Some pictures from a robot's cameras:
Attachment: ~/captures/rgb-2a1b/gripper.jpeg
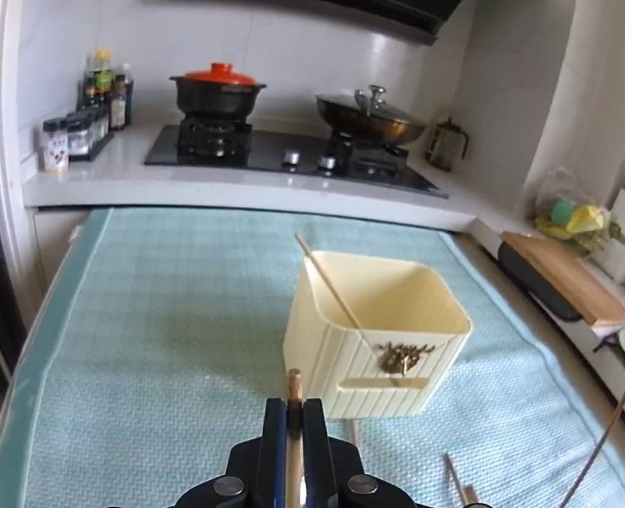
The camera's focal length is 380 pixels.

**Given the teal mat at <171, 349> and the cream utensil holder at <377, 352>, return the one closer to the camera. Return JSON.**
{"answer": "cream utensil holder"}

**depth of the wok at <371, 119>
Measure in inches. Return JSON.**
{"answer_in": 35.3}

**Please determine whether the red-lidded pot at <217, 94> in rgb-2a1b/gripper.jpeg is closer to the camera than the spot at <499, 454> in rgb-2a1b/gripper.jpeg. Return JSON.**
{"answer": false}

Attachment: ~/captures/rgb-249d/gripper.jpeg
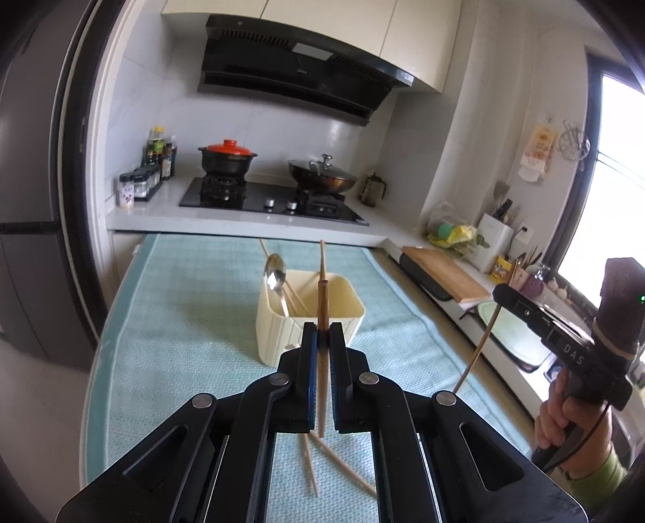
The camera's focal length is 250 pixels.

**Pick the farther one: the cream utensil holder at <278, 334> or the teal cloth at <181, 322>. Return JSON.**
{"answer": "teal cloth"}

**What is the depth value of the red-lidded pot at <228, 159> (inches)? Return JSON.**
{"answer_in": 32.6}

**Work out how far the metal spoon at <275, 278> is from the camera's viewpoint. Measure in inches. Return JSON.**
{"answer_in": 16.5}

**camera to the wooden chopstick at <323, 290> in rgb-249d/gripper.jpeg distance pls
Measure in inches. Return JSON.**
{"answer_in": 6.0}

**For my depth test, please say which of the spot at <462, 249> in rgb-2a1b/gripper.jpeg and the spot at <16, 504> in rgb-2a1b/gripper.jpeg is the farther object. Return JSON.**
{"answer": "spot at <462, 249> in rgb-2a1b/gripper.jpeg"}

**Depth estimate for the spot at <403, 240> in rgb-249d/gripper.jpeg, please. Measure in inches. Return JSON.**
{"answer_in": 38.9}

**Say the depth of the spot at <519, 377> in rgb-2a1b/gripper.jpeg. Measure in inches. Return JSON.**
{"answer_in": 19.1}

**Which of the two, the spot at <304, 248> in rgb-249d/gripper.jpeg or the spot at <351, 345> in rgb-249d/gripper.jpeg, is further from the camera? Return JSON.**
{"answer": "spot at <304, 248> in rgb-249d/gripper.jpeg"}

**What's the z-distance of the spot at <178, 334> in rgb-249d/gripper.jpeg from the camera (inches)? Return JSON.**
{"answer_in": 15.4}

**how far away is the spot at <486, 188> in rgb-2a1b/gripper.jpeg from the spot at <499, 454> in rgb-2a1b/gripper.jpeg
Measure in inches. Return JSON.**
{"answer_in": 38.5}

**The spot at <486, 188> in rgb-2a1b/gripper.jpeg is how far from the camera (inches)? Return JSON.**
{"answer_in": 45.3}

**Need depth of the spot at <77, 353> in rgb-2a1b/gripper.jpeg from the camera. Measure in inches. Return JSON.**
{"answer_in": 14.0}

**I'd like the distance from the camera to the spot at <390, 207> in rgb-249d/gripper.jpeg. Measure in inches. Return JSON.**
{"answer_in": 50.5}

